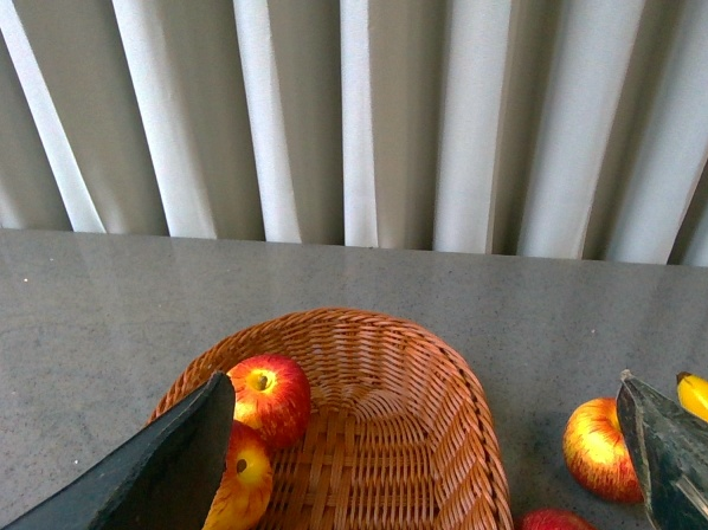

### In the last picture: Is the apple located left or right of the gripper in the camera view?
Right.

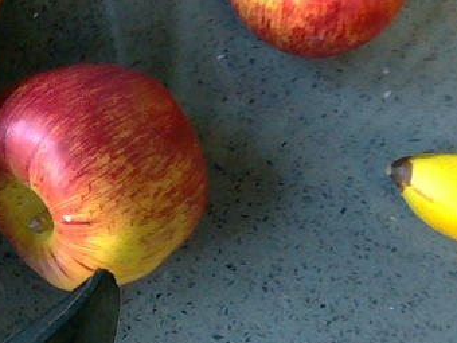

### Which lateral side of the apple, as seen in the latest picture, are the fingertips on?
Right.

